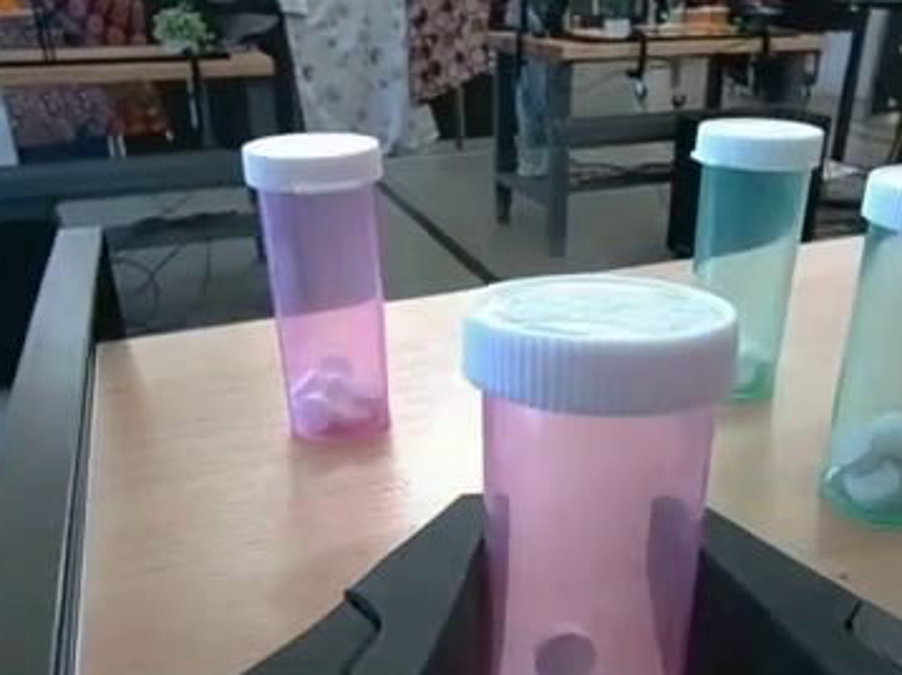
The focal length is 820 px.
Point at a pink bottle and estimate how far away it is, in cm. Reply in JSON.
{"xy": [311, 170], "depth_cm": 14.7}
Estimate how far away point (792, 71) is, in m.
3.385
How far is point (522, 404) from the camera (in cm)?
7.5
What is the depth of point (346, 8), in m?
4.041
